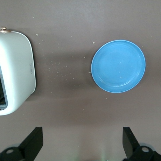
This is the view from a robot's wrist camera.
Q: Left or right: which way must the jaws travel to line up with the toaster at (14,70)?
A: left
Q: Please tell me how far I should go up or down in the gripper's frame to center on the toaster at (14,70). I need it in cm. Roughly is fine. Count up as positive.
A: 7
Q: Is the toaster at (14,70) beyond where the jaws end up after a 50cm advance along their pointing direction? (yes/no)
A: no
